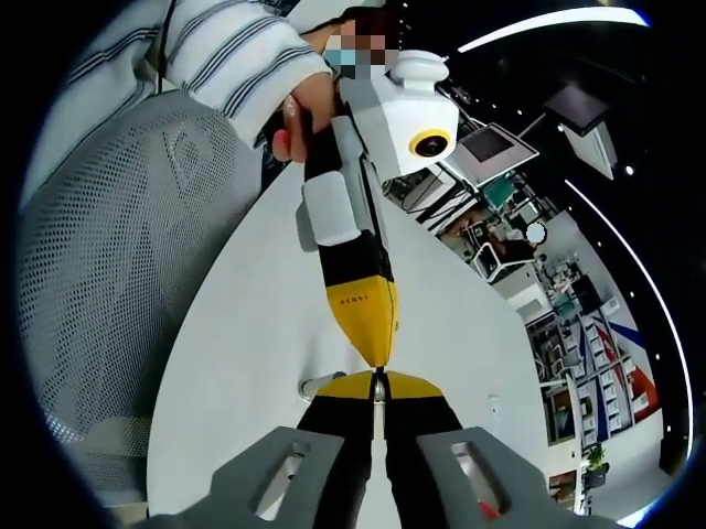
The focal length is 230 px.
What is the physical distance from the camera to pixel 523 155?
51.8 cm

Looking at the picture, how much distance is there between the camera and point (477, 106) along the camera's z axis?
3.713 m

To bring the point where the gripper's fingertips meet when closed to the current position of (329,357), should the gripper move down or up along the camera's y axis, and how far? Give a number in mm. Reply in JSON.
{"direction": "down", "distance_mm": 38}

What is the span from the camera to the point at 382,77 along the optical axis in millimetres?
103

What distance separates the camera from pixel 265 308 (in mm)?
235

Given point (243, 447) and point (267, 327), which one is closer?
point (243, 447)

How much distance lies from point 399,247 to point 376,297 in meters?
0.403

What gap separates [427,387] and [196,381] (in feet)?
0.627

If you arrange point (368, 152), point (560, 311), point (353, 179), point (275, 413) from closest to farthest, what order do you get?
point (353, 179)
point (368, 152)
point (275, 413)
point (560, 311)

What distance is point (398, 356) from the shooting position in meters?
0.324

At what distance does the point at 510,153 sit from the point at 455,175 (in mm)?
218

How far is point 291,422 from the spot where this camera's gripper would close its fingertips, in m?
0.129

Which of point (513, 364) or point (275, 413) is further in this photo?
point (513, 364)

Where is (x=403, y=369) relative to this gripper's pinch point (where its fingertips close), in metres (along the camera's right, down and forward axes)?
(0.047, 0.082, 0.191)

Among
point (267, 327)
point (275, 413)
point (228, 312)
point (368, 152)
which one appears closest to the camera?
point (368, 152)

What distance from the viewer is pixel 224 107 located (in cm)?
10.7

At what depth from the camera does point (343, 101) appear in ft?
0.364

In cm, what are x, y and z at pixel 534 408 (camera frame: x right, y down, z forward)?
(61.3, 50.8, 58.4)

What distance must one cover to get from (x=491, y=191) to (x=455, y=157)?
1142 millimetres

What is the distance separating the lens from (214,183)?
213 millimetres

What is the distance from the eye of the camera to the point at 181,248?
190mm

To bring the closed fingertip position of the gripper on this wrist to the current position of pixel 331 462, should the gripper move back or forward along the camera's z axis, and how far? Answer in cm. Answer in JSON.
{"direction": "back", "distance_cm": 8.2}

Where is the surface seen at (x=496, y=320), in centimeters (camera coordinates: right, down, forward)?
(43.1, 16.6, 68.7)

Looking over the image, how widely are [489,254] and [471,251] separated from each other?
0.625 ft

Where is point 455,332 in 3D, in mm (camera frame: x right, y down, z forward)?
(186, 132, 465)

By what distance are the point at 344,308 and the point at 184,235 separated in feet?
0.695
